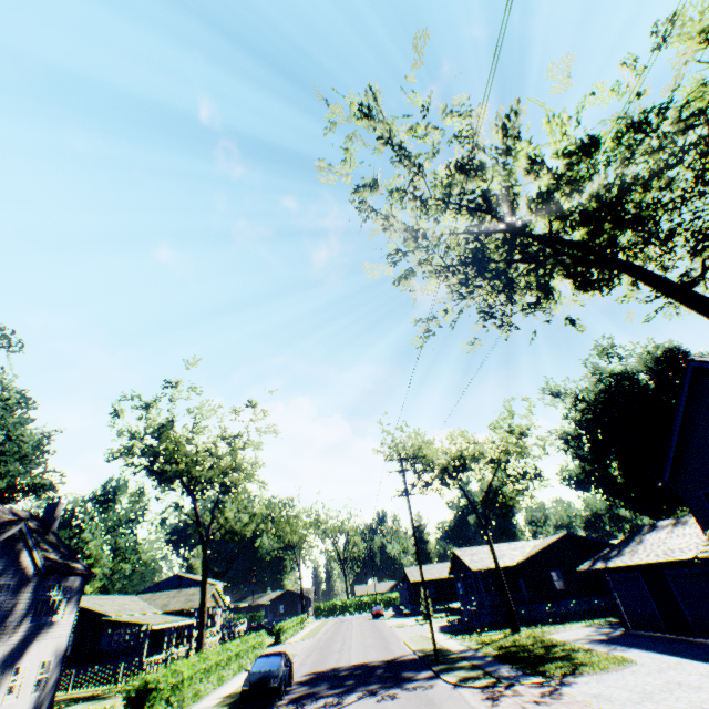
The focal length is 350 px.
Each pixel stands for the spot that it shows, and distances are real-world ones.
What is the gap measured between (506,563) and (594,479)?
63.4 feet

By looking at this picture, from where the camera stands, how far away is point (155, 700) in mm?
14281

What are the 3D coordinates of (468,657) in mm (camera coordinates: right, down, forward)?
(6441, 17187, 20109)

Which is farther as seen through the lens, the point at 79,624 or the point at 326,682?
the point at 79,624

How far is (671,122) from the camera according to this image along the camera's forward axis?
32.6 ft

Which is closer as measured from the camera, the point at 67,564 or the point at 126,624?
the point at 67,564

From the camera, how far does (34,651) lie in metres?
20.4

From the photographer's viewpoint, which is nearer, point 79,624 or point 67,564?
point 67,564

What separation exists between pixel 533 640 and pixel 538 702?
13732 millimetres

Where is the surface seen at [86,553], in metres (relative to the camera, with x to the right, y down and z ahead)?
(-46.22, 34.36, 61.25)

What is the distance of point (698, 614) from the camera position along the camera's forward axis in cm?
1805

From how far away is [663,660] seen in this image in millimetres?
15094

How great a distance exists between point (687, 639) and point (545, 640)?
23.5ft

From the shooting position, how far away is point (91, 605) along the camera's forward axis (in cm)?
3406

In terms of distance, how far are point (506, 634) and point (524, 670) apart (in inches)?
537

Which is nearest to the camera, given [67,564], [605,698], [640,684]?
[605,698]

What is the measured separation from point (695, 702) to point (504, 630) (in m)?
21.4

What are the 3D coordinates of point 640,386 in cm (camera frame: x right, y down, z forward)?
(3615, 399, 4475)

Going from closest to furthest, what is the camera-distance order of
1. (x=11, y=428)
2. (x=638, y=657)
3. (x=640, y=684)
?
(x=640, y=684) < (x=638, y=657) < (x=11, y=428)

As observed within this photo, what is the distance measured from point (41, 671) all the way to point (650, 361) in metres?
63.2

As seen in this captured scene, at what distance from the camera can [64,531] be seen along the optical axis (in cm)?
6178

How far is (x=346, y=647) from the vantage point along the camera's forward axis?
100 ft

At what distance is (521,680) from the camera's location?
14500mm
